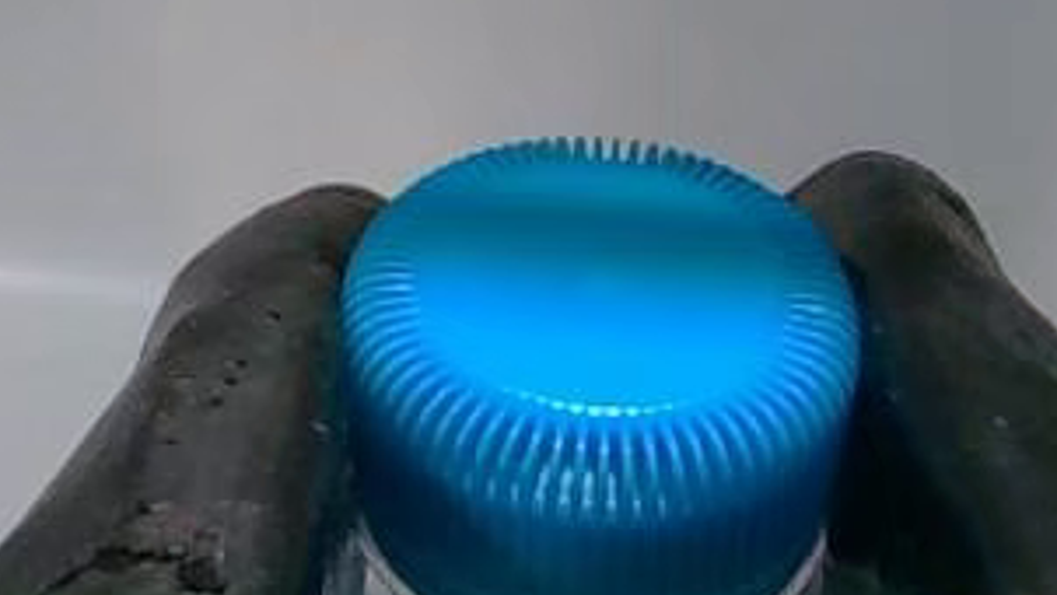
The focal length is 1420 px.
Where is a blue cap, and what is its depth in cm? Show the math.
Location: (600, 383)
Edges: (348, 400), (852, 400)
Apparent size = 852 - 348 = 504 px
True size ≈ 2.6 cm
Depth = focal length * true size / apparent size = 1420 * 2.6 / 504 = 7.3 cm
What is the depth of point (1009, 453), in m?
0.065
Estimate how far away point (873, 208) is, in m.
0.085
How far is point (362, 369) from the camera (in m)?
0.075
